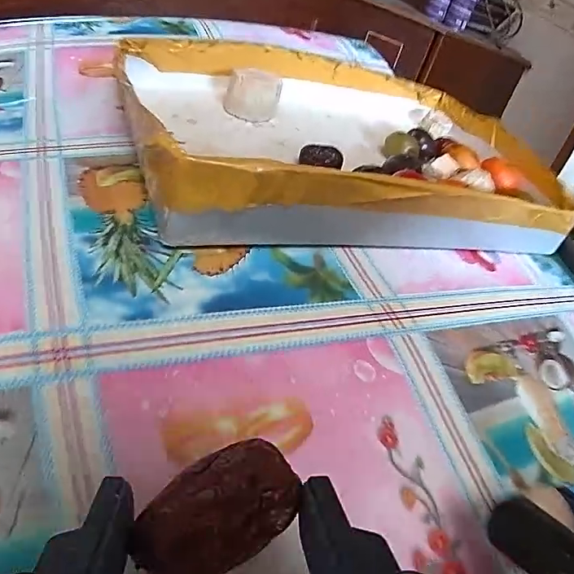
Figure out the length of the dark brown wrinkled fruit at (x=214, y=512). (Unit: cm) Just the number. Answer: 4.4
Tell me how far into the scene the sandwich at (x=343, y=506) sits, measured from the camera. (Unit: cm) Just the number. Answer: not in the image
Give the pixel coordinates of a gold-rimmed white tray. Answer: (x=348, y=192)
